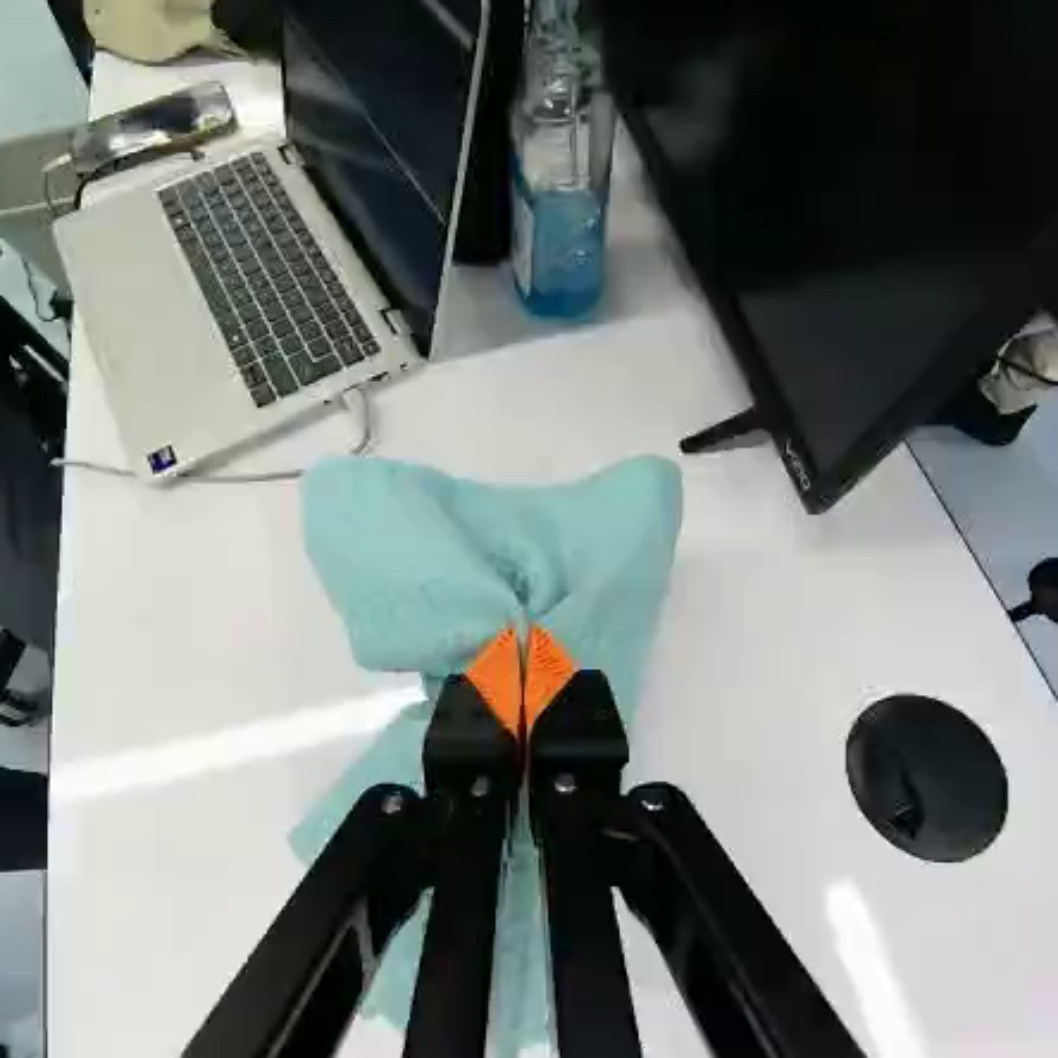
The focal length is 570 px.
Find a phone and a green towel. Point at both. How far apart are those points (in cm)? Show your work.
Phone: pixel (175, 122), depth: about 55.4 cm
Green towel: pixel (587, 580), depth: about 19.9 cm
Gap in the image plane: about 57.0 cm
Depth gap = 55.4 - 19.9 = 35.5 cm
Distance = sqrt(gap in the image plane^2 + depth gap^2) = sqrt(57.0^2 + 35.5^2) = 67.2 cm
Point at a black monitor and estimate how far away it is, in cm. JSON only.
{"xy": [885, 151], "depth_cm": 22.6}
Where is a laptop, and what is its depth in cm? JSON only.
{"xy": [253, 284], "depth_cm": 46.7}
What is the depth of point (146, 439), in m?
0.415
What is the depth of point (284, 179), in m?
0.514
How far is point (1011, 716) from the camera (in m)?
0.335
